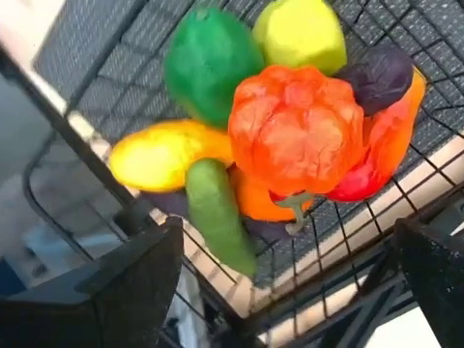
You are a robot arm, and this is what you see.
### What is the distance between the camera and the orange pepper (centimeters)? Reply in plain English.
The orange pepper sits about 16.1 cm away.

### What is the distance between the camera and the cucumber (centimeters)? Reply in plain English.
The cucumber sits about 22.9 cm away.

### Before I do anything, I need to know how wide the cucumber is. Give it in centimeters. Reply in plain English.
It's about 3.3 cm across.

